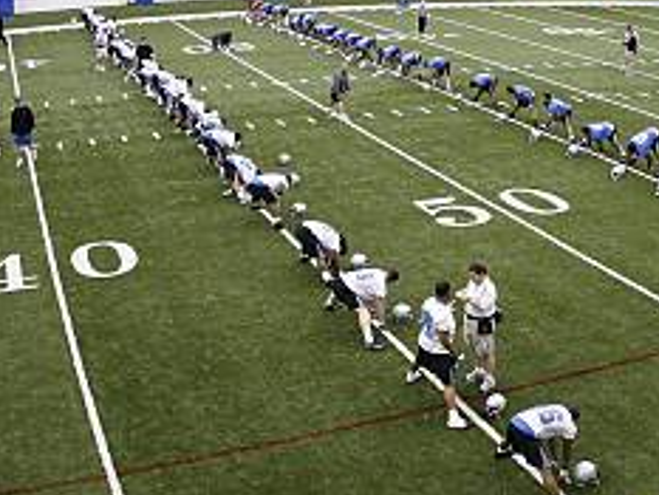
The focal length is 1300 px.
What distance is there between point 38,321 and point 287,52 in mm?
21473

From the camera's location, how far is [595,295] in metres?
17.7

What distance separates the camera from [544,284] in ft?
59.6

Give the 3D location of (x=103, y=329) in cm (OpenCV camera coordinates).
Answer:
(-284, 104, 1727)

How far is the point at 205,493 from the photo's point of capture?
1285 centimetres

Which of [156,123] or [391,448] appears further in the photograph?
[156,123]

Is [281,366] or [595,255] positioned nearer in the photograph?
[281,366]

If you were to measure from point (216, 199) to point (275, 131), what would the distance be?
5048mm

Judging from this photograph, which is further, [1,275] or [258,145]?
[258,145]

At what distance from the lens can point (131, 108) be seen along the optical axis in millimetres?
30372

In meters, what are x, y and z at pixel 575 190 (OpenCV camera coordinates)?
(4.38, -1.01, 22.88)

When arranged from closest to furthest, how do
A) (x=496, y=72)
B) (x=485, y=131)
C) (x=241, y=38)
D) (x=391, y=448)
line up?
(x=391, y=448) < (x=485, y=131) < (x=496, y=72) < (x=241, y=38)

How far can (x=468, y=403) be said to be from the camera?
1445 centimetres

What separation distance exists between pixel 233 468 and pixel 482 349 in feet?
10.2

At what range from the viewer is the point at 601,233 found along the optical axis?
20428 mm

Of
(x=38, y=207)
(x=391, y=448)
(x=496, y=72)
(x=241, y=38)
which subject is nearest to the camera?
(x=391, y=448)

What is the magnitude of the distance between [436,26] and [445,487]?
1265 inches

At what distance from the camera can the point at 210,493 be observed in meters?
12.8

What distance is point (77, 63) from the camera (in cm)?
3700

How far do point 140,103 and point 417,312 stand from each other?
50.6ft

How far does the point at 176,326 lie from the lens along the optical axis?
17178 millimetres

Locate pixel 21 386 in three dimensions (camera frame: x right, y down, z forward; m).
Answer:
(-3.47, 1.58, 15.64)

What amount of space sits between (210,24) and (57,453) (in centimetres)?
3185
